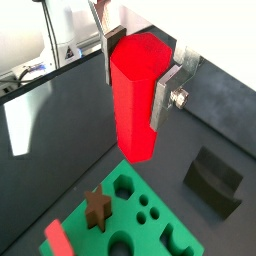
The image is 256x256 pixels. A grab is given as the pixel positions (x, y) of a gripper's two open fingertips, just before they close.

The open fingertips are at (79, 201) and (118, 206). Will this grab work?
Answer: Yes

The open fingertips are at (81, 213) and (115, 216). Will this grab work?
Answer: Yes

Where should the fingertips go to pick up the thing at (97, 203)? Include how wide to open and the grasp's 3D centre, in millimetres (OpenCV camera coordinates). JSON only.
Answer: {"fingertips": [[80, 215], [116, 204]], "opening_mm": 73, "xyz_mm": [-53, 124, 320]}

